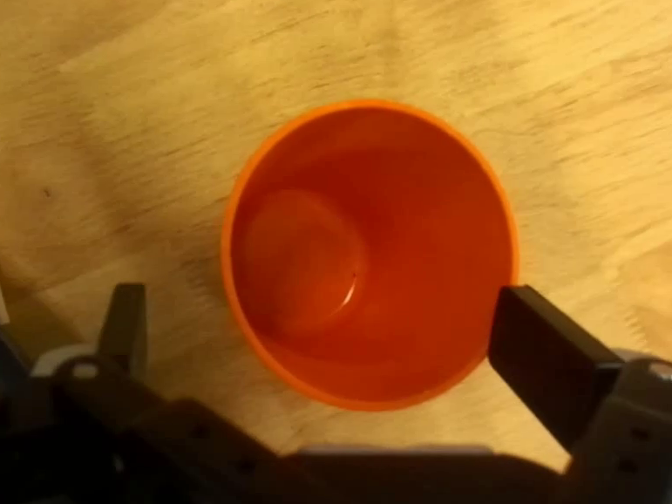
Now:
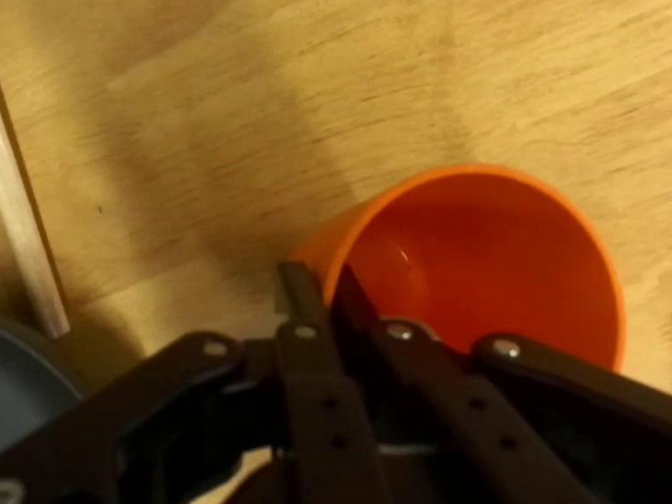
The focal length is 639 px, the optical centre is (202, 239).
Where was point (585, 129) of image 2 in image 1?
[529, 119]
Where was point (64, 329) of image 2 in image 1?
[3, 319]
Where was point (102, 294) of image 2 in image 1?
[48, 283]
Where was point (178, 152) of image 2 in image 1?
[130, 134]
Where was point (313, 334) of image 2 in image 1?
on the gripper
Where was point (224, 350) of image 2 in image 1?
on the gripper
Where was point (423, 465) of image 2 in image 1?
on the gripper
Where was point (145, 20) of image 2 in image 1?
[98, 6]
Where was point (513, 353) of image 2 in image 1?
on the gripper
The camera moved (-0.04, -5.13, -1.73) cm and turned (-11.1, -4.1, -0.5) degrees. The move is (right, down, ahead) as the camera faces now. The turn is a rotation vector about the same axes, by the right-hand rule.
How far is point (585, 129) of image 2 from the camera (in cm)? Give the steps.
Same point in image 1: (529, 119)
Lens distortion: small
With the camera's turn undone = (529, 119) rotated by (11.1, 4.1, 0.5) degrees = (613, -21)
Parallax in y = -21 - 129 = -150 px
Pixels from centre = -21 - 239 = -260 px
Depth = (focal length * move down - pixels from centre * move ahead) / parallax = (639 * (-5.13) - (-260) * (-1.73)) / (-150) = (-3278.07 - 449.8) / (-150) = -3727.87 / (-150) = 24.9 cm
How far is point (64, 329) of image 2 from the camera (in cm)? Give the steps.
Same point in image 1: (3, 319)
Lens distortion: small
With the camera's turn undone = (3, 319) rotated by (11.1, 4.1, 0.5) degrees = (53, 193)
Parallax in y = 193 - 329 = -136 px
Pixels from centre = 193 - 239 = -46 px
Depth = (focal length * move down - pixels from centre * move ahead) / parallax = (639 * (-5.13) - (-46) * (-1.73)) / (-136) = (-3278.07 - 79.58) / (-136) = -3357.65 / (-136) = 24.7 cm
